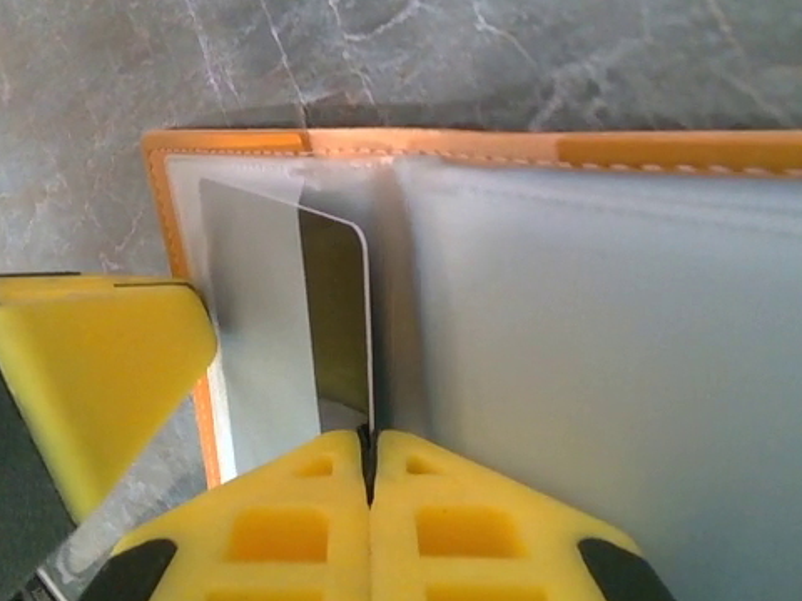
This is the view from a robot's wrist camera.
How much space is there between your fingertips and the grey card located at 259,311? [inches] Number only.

1.6

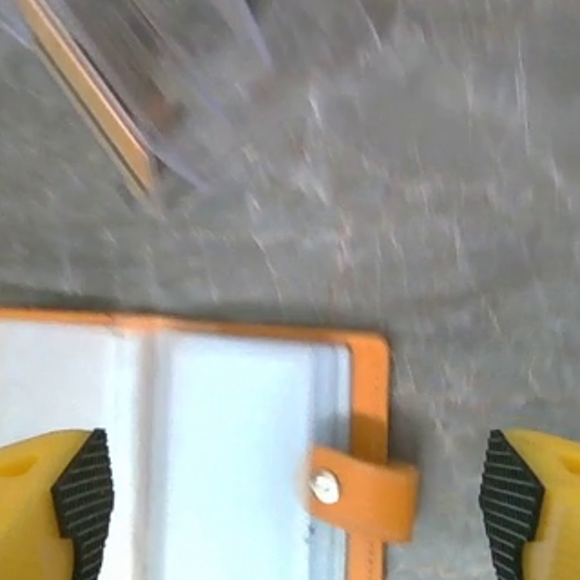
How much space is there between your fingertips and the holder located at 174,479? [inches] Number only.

6.4

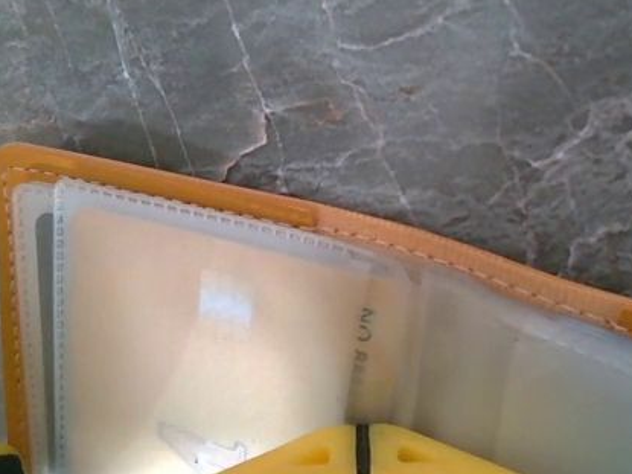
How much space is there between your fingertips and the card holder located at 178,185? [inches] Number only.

2.0

